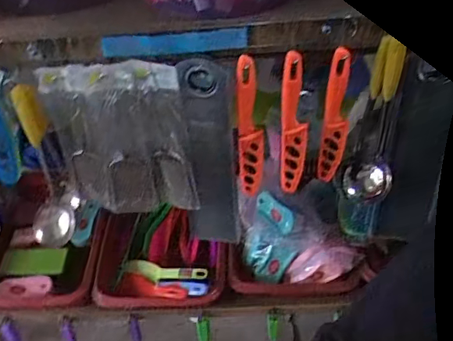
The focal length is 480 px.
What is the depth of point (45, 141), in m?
0.626
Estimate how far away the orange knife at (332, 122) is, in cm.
63.4
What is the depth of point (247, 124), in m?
0.618
